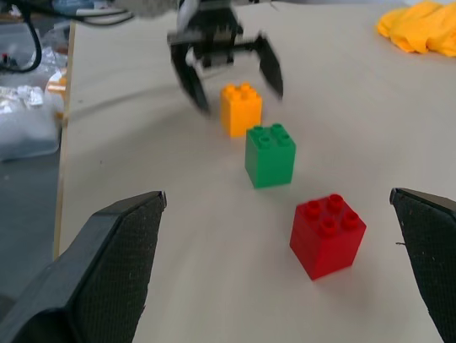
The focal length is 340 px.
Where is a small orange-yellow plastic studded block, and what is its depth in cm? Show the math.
Pixel: (240, 101)
Endpoints: (241, 84), (241, 135)
Size in pixels = 135 − 84 = 51 px
Real size ≈ 4.8 cm
Distance from the camera = focal length × real size ÷ size in pixels = 340 × 4.8 ÷ 51 = 32.0 cm
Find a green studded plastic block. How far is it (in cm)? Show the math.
Pixel: (270, 149)
Endpoints: (270, 127), (270, 186)
Size in pixels = 186 − 127 = 59 px
Real size ≈ 4.8 cm
Distance from the camera = focal length × real size ÷ size in pixels = 340 × 4.8 ÷ 59 = 27.7 cm
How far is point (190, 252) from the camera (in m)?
0.22
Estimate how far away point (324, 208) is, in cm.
20.2
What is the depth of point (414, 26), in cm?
56.9
